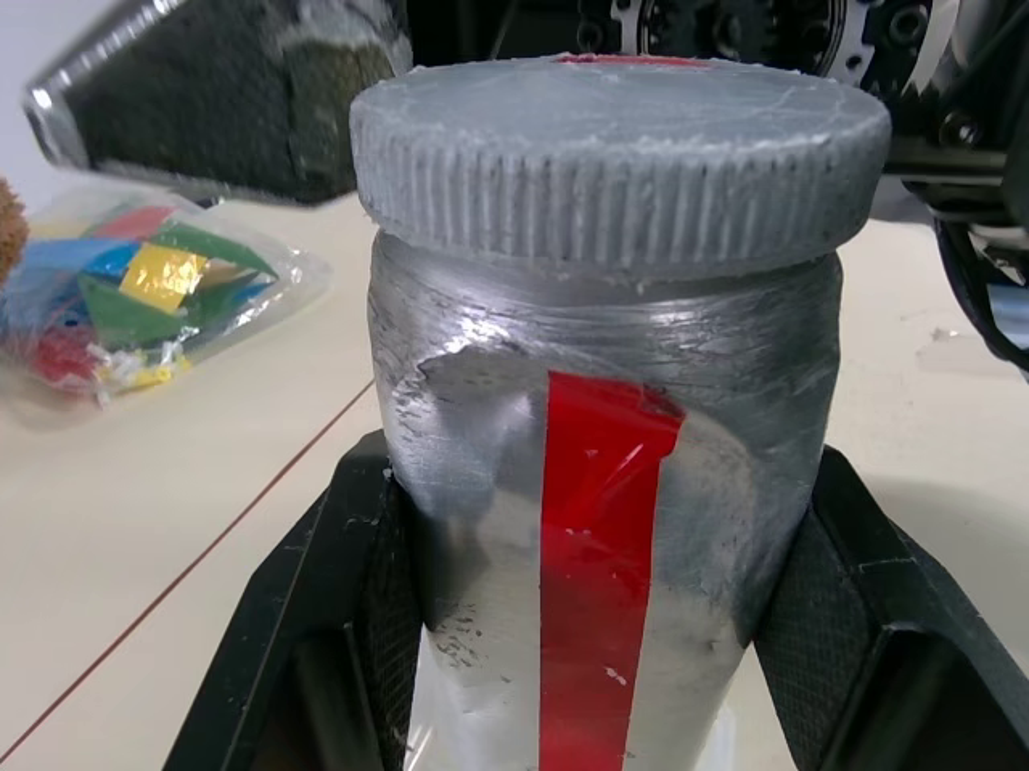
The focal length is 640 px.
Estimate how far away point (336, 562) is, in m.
0.063
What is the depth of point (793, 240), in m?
0.053
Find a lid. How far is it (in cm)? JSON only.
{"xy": [737, 188], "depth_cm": 5.0}
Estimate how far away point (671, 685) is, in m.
0.074
